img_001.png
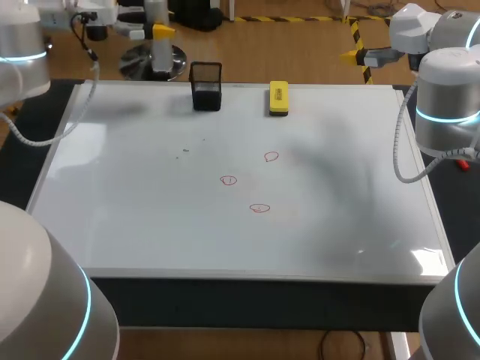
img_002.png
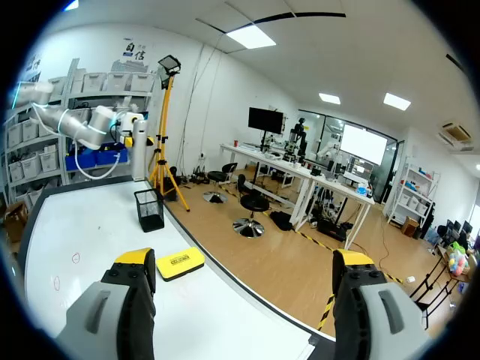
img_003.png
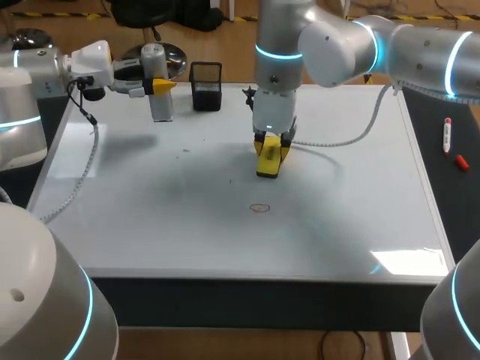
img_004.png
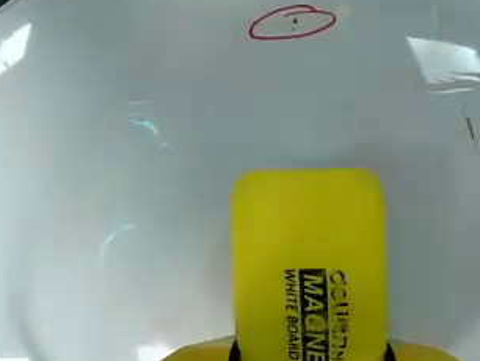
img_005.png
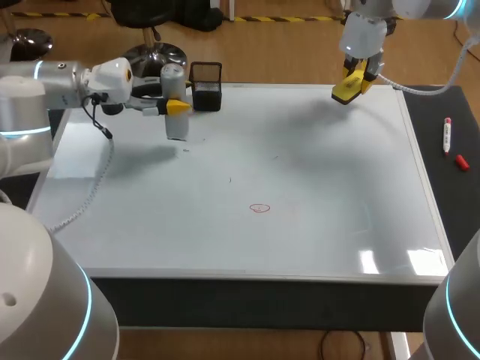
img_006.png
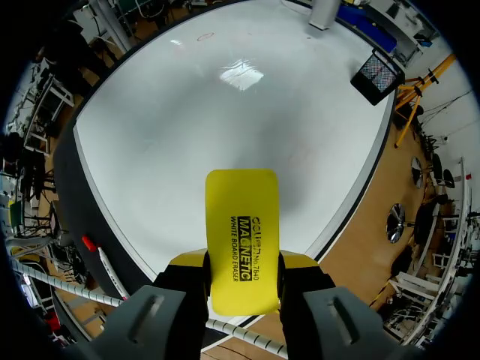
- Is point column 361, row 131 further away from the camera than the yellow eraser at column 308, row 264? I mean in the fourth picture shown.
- Yes.
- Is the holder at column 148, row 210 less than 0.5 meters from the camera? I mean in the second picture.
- Yes.
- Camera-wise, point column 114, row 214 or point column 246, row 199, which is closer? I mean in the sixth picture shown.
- Point column 246, row 199.
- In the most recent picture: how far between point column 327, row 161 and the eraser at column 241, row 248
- 0.17 meters.
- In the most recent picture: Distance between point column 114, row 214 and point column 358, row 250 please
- 0.40 meters.
